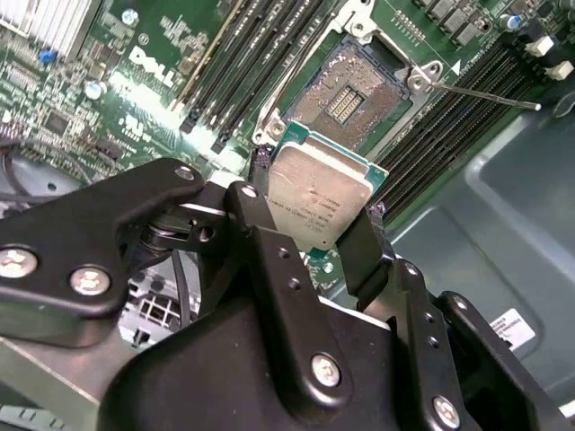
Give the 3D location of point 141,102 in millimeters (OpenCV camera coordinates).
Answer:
(-85, -64, 207)

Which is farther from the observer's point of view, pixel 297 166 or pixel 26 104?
pixel 26 104

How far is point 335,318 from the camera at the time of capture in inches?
3.41

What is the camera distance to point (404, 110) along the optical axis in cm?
21.4

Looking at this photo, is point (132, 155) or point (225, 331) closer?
point (225, 331)

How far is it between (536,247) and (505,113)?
0.295 ft

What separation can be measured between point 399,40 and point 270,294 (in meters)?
0.178

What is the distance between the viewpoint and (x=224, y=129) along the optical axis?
0.706 ft

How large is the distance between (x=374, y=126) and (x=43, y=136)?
20.2cm

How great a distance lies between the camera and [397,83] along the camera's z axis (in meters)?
0.204

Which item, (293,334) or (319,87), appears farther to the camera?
(319,87)

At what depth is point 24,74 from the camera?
0.197m

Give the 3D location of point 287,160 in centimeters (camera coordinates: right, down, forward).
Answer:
(0.1, -2.0, 13.9)

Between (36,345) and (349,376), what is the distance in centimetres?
5.4

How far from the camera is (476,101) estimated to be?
8.30 inches

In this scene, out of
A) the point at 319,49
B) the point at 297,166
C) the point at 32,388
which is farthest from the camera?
the point at 319,49

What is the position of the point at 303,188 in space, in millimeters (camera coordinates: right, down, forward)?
(7, -10, 145)

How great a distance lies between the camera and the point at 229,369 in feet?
0.204

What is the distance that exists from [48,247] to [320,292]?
238mm

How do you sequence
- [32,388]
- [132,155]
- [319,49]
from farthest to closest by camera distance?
[132,155] > [319,49] > [32,388]

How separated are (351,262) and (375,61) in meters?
0.119

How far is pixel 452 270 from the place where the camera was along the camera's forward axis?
0.662ft

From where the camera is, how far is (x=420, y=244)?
234mm
